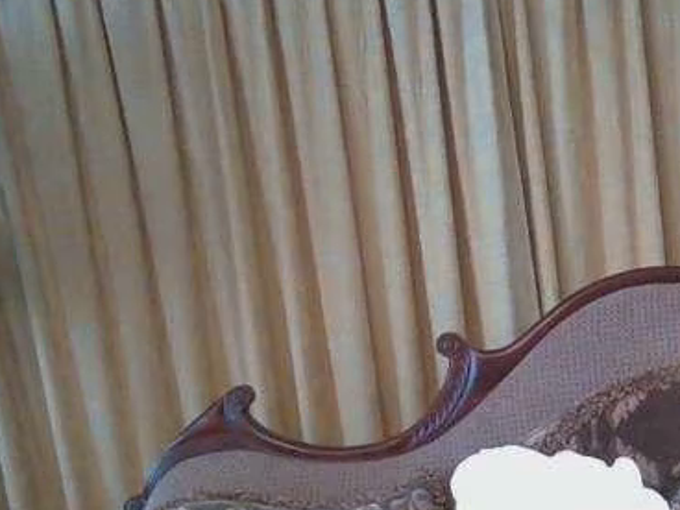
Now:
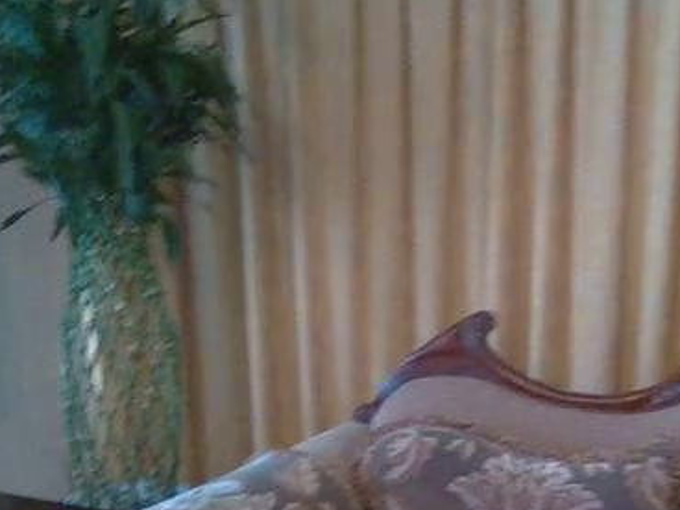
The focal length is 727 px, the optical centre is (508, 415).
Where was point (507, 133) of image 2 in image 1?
[243, 219]
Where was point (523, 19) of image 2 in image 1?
[242, 115]
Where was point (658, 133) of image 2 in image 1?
[383, 207]
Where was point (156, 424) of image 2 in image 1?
out of view
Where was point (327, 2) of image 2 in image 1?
[38, 108]
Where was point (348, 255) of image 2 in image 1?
[98, 353]
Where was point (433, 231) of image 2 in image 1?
[185, 319]
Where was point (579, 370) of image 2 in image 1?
[347, 427]
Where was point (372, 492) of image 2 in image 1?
out of view
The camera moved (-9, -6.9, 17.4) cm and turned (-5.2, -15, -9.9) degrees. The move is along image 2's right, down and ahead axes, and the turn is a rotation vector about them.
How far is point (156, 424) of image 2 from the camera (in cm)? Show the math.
Same point in image 1: out of view, so can't triangulate
Estimated depth ~ 216.6 cm
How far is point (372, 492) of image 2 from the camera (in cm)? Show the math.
Same point in image 1: out of view, so can't triangulate
Estimated depth ~ 157.2 cm
